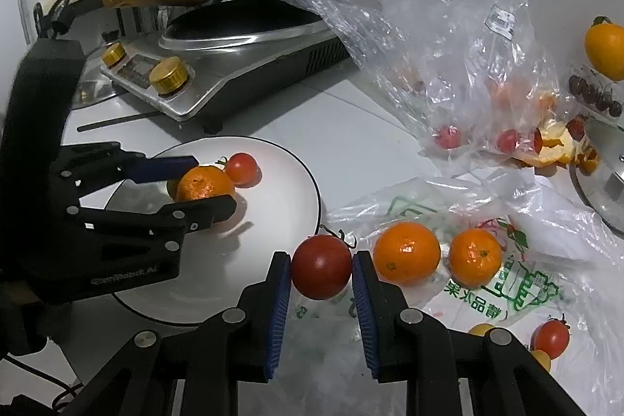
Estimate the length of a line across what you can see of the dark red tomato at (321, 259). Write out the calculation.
Physical size ≈ 2.7 cm
Opposite edges: (321, 234), (321, 300)
Size in the image = 300 - 234 = 66 px
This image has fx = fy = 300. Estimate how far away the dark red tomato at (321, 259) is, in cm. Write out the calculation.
Distance = focal length · physical size / size in the image = 300 · 2.7 / 66 = 12.3 cm
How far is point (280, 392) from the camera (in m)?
0.138
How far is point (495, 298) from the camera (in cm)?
17.9
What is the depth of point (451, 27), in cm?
24.8
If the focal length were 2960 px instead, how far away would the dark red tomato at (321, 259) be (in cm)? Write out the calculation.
Distance = focal length · physical size / size in the image = 2960 · 2.7 / 66 = 121.1 cm
